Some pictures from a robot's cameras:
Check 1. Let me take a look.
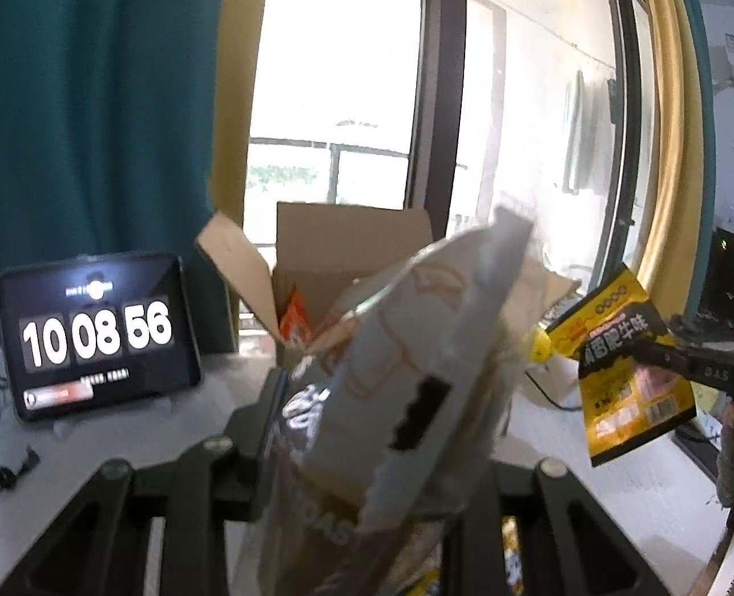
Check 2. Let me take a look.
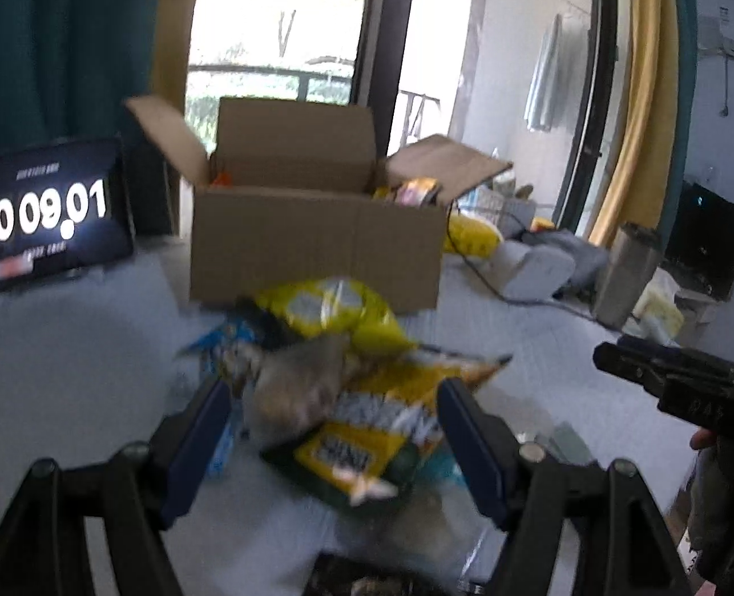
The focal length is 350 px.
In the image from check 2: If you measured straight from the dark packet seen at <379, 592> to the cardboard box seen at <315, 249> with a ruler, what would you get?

My estimate is 28.8 centimetres.

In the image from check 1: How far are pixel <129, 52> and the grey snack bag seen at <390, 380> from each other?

Roughly 42.5 centimetres.

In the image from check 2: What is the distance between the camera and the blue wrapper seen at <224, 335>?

Its depth is about 26.4 centimetres.

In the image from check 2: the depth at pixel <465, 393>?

Maybe 10.7 centimetres.

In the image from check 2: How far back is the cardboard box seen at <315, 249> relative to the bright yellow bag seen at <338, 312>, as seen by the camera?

Around 8.7 centimetres deeper.

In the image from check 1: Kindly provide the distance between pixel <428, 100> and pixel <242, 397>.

Around 57.8 centimetres.

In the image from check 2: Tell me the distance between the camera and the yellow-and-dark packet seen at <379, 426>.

Maybe 21.2 centimetres.

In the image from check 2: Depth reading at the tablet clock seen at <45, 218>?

About 27.9 centimetres from the camera.

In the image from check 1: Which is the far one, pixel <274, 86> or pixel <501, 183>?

I think pixel <501, 183>.

